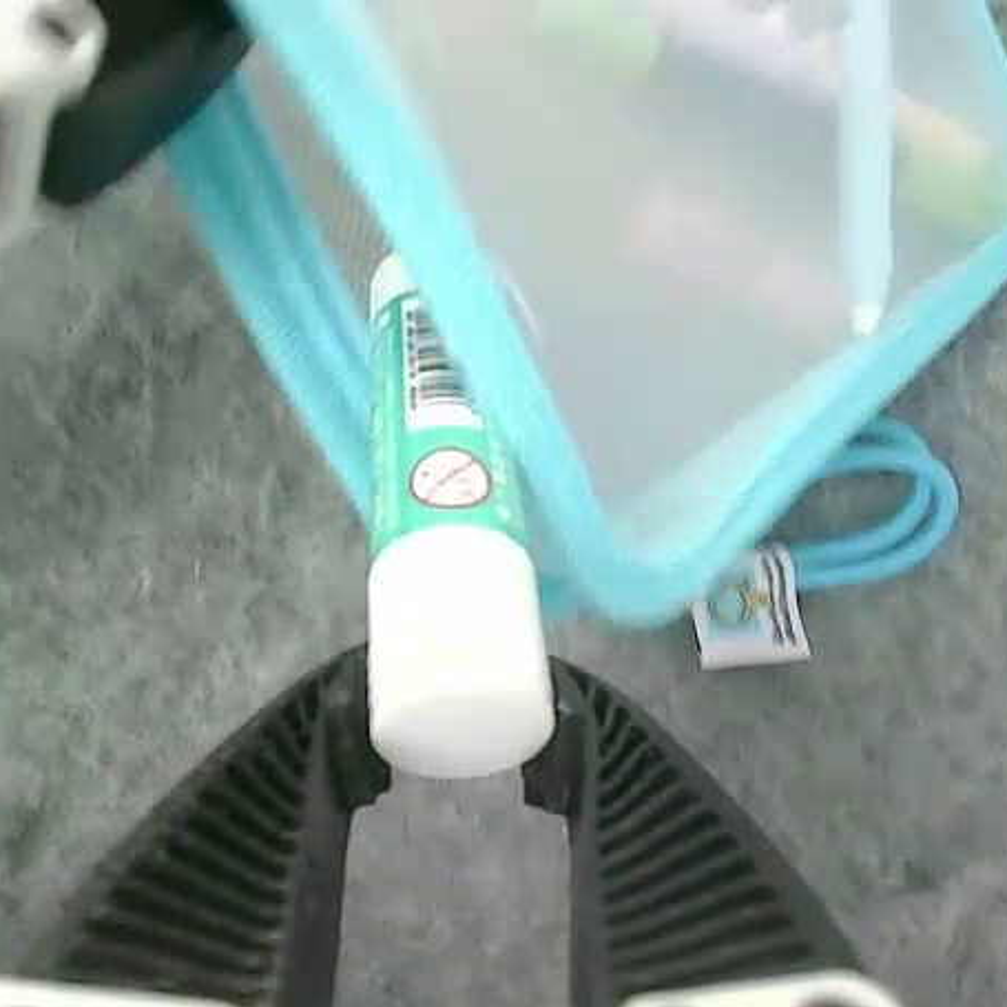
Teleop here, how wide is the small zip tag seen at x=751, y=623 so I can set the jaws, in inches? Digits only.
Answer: 1.1
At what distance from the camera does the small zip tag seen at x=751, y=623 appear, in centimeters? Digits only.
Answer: 26.1
